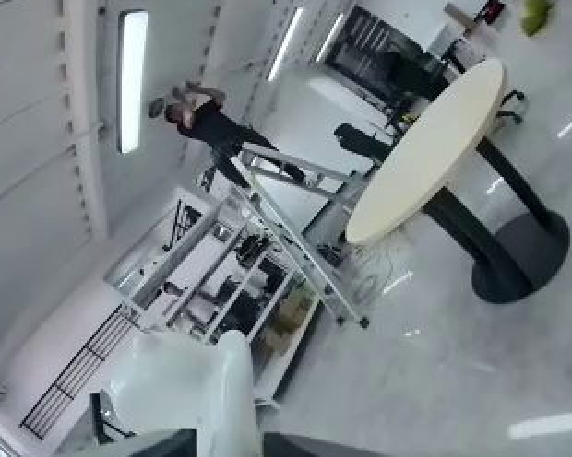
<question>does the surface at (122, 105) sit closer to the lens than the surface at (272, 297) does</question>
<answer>yes</answer>
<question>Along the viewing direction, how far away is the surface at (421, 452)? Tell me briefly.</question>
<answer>Estimated at 0.85 m.</answer>
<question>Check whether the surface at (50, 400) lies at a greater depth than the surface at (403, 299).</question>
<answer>yes</answer>
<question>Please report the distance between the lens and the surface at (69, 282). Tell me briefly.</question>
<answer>Roughly 2.35 m from the viewpoint.</answer>
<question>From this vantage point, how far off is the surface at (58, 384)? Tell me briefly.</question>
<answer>Maybe 4.48 m.</answer>
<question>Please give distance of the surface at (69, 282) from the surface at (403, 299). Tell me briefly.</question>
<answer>About 3.10 m, straight-line.</answer>
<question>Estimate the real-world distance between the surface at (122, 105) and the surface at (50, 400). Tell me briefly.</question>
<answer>The distance is about 6.81 m.</answer>
